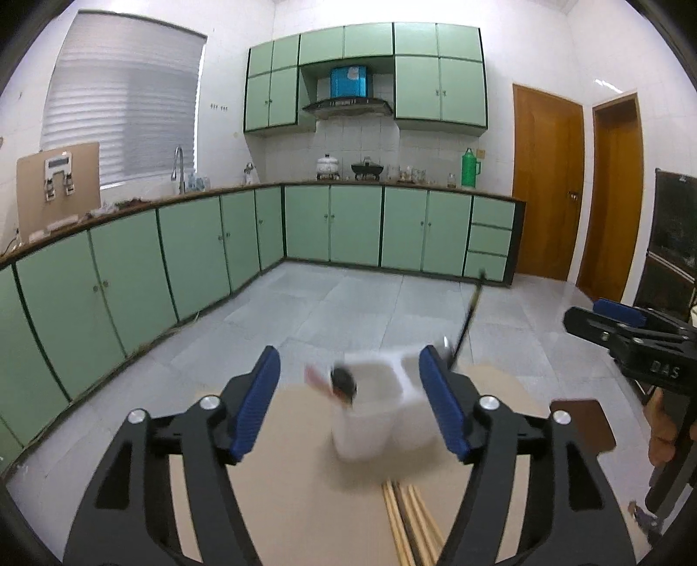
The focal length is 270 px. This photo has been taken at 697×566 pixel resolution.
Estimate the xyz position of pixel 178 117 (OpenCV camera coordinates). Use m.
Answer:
(-1.360, -1.338, 1.483)

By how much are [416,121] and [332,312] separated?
170.4 cm

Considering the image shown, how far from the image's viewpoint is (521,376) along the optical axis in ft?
3.498

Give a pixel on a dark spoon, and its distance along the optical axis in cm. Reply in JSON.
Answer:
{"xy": [344, 379], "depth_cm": 26.9}

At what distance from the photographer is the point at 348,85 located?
6.488 ft

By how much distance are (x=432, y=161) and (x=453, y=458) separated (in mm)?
2577

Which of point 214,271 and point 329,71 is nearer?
point 214,271

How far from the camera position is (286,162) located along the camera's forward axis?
2.721 m

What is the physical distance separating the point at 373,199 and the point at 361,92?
1.062 m

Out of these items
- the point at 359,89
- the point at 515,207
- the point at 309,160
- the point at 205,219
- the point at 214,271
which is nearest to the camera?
the point at 205,219

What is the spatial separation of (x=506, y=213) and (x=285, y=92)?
226.3 cm

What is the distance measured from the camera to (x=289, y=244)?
99.11 inches

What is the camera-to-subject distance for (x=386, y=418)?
242 mm

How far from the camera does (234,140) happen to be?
7.210ft

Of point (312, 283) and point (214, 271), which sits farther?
point (312, 283)

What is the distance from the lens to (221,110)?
6.221ft

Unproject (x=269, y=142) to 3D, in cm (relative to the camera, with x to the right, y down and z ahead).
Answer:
(-93.2, -165.5, 268.3)

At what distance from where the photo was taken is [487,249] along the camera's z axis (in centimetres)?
198.0
